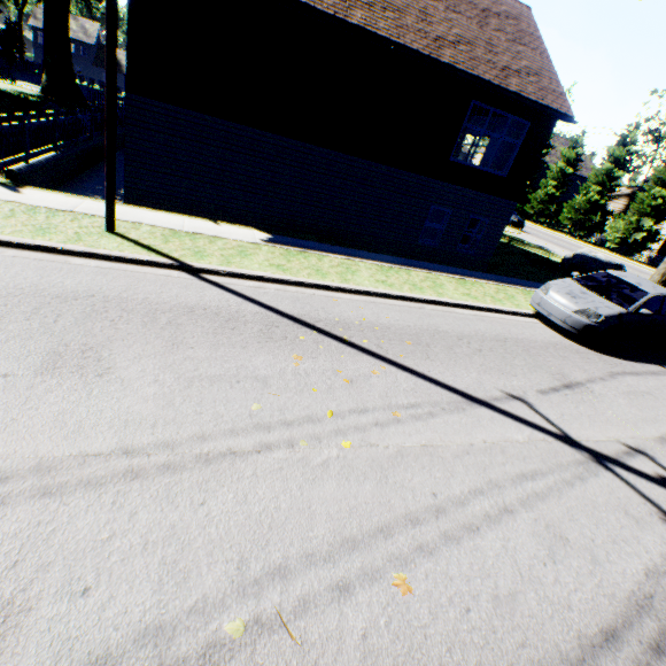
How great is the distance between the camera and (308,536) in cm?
304

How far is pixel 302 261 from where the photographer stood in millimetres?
8859

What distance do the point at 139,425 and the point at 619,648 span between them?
4.39 m

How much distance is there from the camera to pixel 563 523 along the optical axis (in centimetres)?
398

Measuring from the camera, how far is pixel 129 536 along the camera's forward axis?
2.65 m

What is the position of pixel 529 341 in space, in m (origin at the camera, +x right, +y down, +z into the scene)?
(4.50, 0.19, 8.62)

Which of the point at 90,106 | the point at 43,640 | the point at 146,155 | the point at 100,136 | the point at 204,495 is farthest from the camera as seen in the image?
the point at 90,106

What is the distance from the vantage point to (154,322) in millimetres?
5074

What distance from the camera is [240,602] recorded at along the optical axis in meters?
2.51

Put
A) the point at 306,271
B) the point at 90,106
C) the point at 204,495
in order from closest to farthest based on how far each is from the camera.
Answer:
the point at 204,495 < the point at 306,271 < the point at 90,106

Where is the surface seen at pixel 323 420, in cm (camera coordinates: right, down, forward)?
(-12, 101, 430)

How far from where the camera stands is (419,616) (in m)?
2.77

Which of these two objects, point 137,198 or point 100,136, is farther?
point 100,136

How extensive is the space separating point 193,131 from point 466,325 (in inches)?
391

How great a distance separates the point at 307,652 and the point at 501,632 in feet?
4.90

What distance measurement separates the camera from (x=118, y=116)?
2083cm

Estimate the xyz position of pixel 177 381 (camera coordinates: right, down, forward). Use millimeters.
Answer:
(-1788, 555, 4167)

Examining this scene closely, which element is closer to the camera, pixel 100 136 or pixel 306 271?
pixel 306 271

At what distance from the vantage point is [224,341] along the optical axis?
5.14m

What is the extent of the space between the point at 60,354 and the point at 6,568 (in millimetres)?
2350

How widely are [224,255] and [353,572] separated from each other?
21.3 ft

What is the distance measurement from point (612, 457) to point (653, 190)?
135 feet

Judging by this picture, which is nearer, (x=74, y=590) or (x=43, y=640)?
(x=43, y=640)
